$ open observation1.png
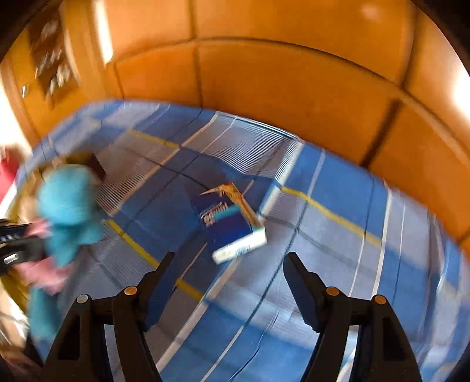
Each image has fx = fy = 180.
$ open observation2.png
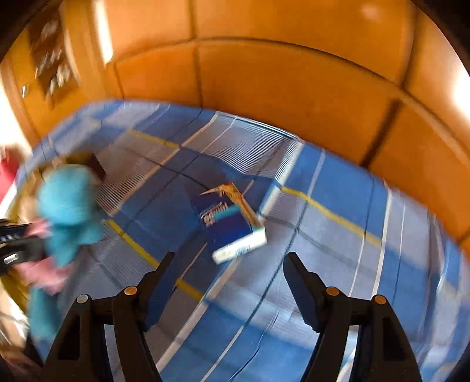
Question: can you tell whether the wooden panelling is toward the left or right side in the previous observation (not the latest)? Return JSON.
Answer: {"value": "left"}

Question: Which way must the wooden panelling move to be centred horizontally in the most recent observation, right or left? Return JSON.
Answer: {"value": "right"}

